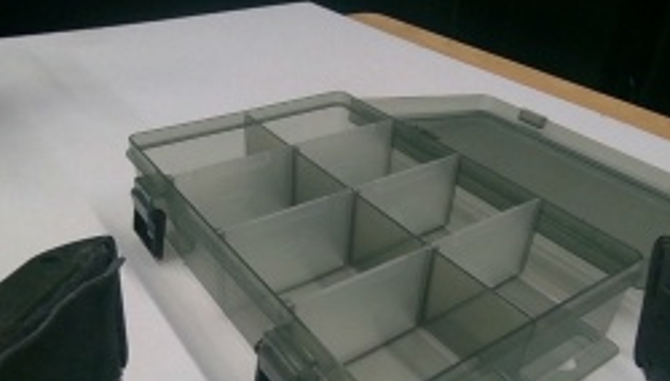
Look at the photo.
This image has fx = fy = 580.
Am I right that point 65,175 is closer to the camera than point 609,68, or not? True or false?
True
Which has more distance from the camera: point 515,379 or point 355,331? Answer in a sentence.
My answer is point 355,331.
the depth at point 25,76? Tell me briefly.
46.2 cm, roughly.
